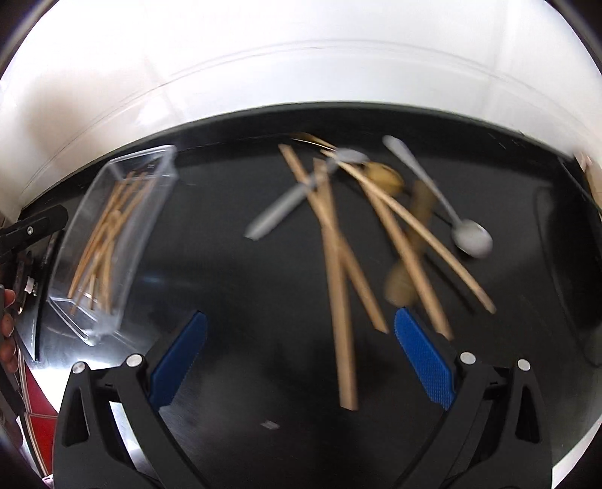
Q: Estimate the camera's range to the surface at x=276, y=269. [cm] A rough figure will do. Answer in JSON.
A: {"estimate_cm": 20}
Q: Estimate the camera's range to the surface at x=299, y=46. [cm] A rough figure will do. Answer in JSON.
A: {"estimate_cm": 19}
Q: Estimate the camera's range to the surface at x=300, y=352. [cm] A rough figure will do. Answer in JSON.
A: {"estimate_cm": 17}
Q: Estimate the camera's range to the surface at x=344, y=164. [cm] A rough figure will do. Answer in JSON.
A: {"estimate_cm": 24}
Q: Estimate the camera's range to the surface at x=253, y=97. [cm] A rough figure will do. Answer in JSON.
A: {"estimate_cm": 26}
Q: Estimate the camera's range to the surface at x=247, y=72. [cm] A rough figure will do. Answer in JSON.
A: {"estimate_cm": 23}
